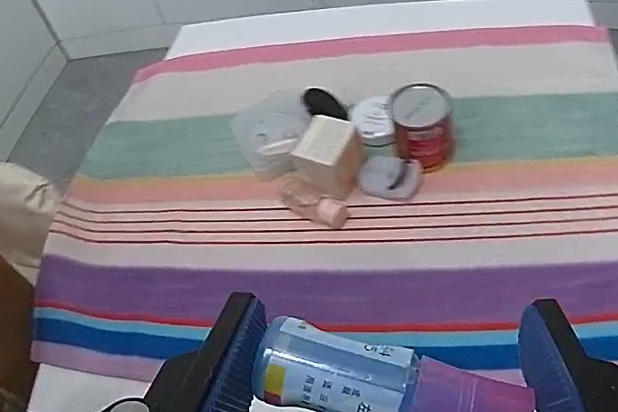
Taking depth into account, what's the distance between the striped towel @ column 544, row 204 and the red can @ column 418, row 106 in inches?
5.5
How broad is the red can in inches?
2.0
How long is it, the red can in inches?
3.1
